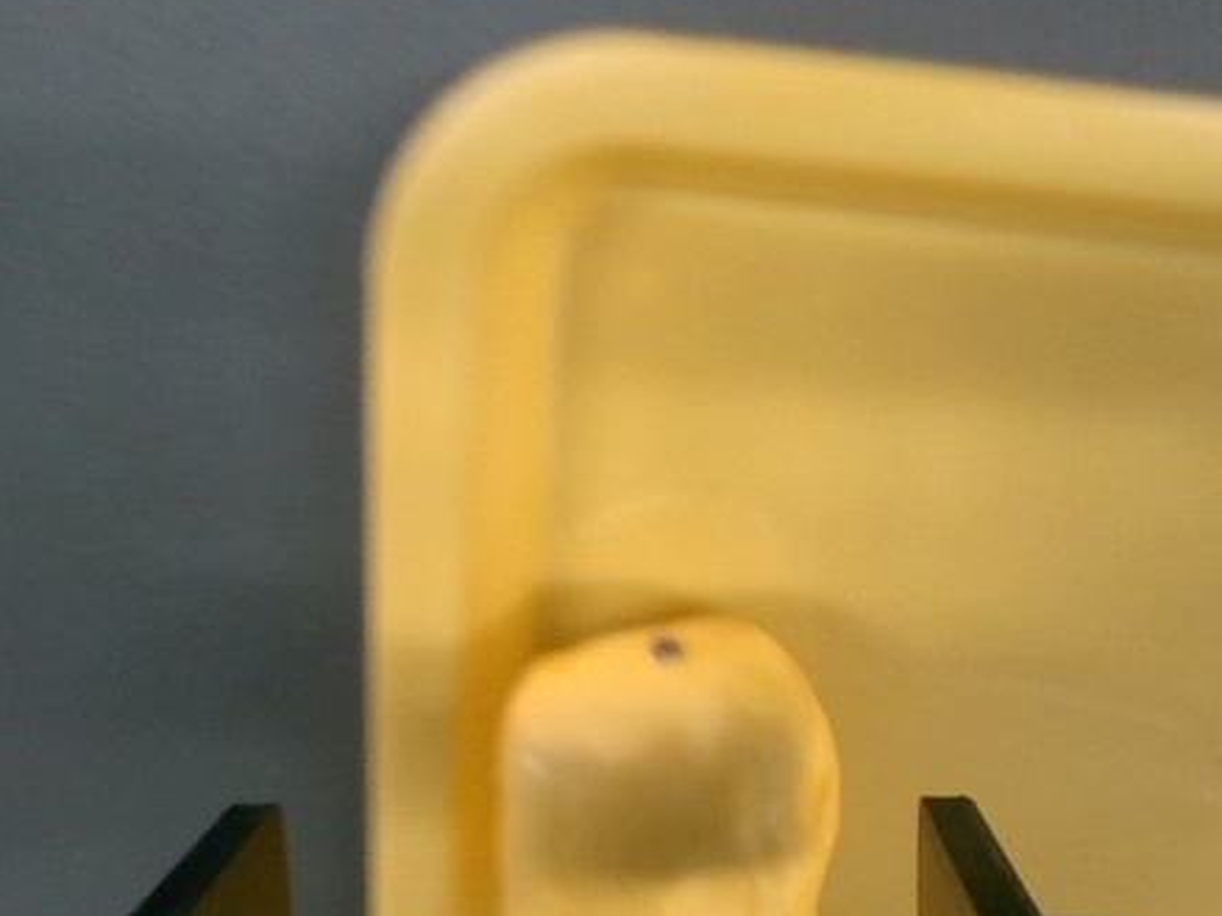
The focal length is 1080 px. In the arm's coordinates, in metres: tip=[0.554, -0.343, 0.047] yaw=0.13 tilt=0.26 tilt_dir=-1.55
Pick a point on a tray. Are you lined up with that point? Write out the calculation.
Tray: at (1114, 480)
Where the gripper would land: (614, 800)
Gap right in the picture ≈ 0.090 m
Gap up in the picture ≈ 0.044 m
Picture right, in the arm's axes = (cos(yaw), sin(yaw)) = (cos(0.13), sin(0.13)) = (0.992, 0.130)
Picture up, in the arm's axes = (-sin(yaw), cos(yaw)) = (-0.130, 0.992)
Move = gap right · picture right + gap up · picture up = 0.090 · (0.992, 0.130) + 0.044 · (-0.130, 0.992) = (0.084, 0.055) m
Target = tip + move = (0.554, -0.343) + (0.084, 0.055) = (0.638, -0.288) m
Length of the move = √(0.084² + 0.055²) = 0.100 m
Lined up (within 0.02 m)? 0.100 ≥ 0.02, so no
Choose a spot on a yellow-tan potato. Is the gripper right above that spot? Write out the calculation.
Yellow-tan potato: at (669, 856)
Where the gripper would land: (614, 800)
Gap right in the picture ≈ 0.009 m
Gap up in the picture ≈ -0.009 m
Picture right, in the arm's axes = (cos(yaw), sin(yaw)) = (cos(0.13), sin(0.13)) = (0.992, 0.130)
Picture up, in the arm's axes = (-sin(yaw), cos(yaw)) = (-0.130, 0.992)
Move = gap right · picture right + gap up · picture up = 0.009 · (0.992, 0.130) + (-0.009) · (-0.130, 0.992) = (0.010, -0.008) m
Target = tip + move = (0.554, -0.343) + (0.010, -0.008) = (0.564, -0.351) m
Length of the move = √(0.010² + (-0.008)²) = 0.013 m
Lined up (within 0.02 m)? 0.013 < 0.02, so yes
